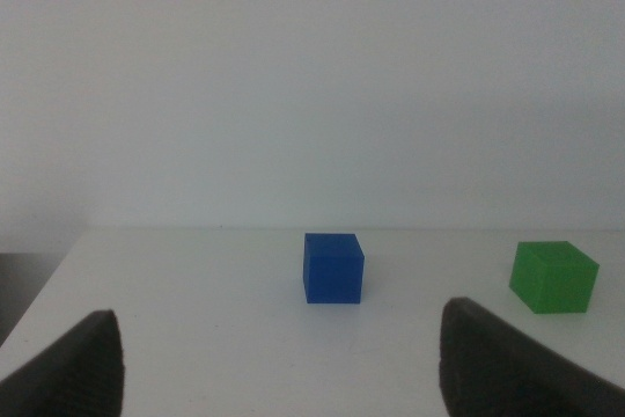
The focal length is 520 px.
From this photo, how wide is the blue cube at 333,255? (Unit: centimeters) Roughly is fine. Roughly 5 cm.
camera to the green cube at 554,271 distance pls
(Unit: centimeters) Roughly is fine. Roughly 47 cm.
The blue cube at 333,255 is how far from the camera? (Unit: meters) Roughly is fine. Roughly 0.48 m.
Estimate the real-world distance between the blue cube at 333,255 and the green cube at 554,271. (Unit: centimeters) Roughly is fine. Roughly 19 cm.
